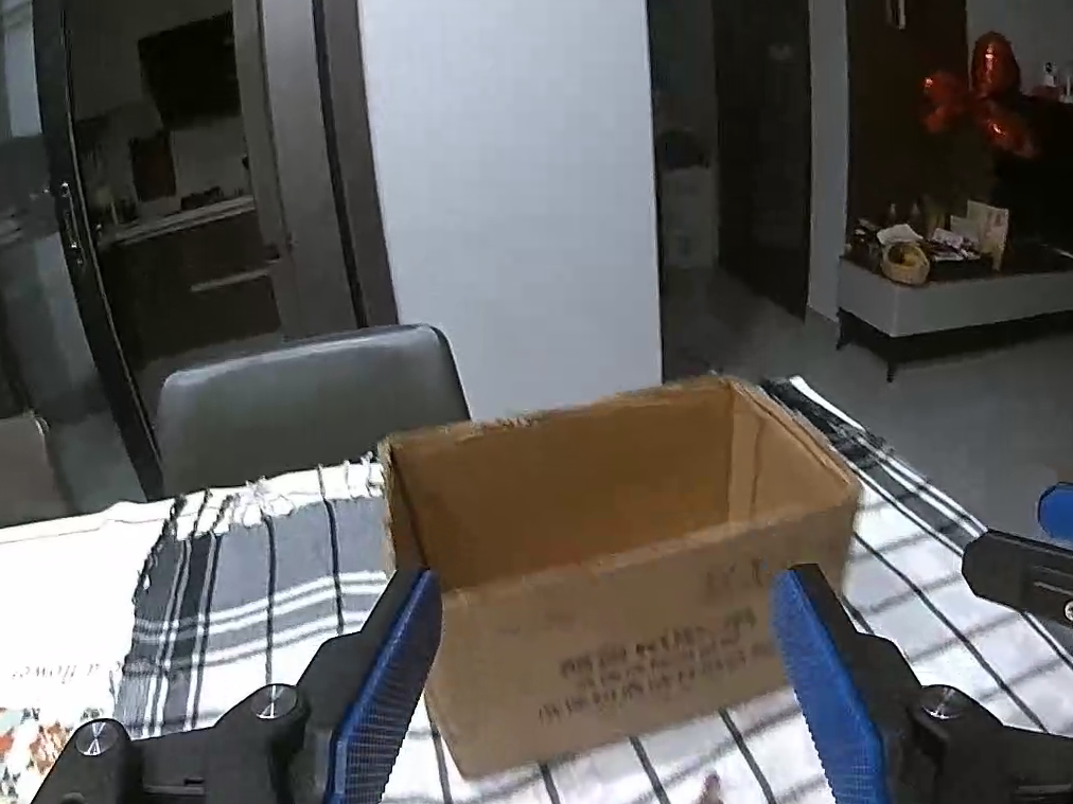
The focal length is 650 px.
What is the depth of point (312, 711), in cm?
7.5
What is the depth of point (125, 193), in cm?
276.7
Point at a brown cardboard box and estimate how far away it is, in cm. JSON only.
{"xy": [570, 642], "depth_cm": 28.8}
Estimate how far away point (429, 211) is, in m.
1.27
